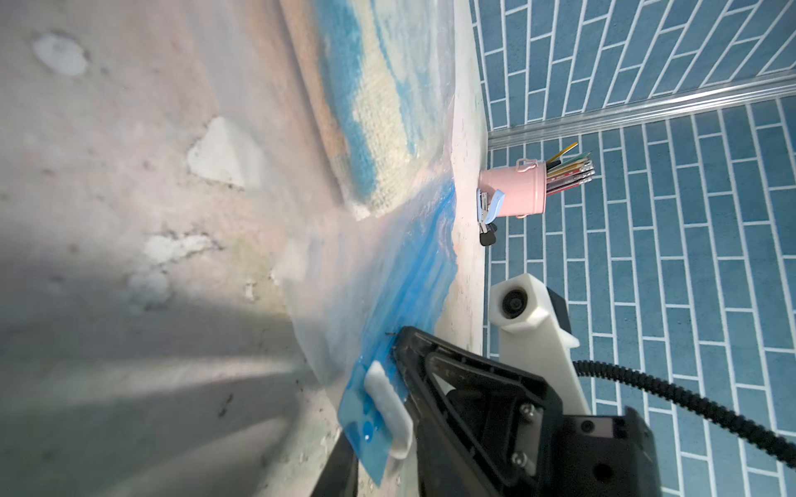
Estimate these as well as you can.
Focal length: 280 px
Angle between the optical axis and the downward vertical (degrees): 67 deg
